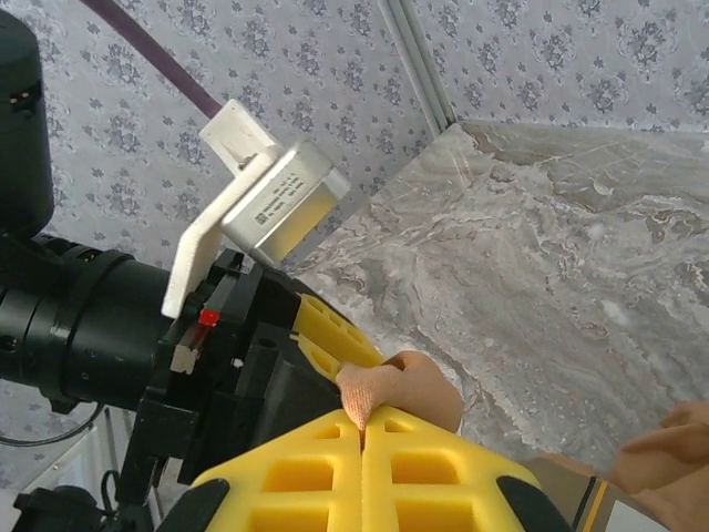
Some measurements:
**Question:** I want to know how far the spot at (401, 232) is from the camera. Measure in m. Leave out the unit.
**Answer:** 0.62

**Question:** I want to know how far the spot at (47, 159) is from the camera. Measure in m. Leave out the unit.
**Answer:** 0.14

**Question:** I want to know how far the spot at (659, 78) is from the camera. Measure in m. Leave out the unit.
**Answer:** 0.50

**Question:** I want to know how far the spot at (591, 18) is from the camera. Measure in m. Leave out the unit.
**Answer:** 0.51

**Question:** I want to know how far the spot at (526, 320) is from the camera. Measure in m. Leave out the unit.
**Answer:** 0.42

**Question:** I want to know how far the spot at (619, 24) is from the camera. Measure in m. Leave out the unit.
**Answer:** 0.49

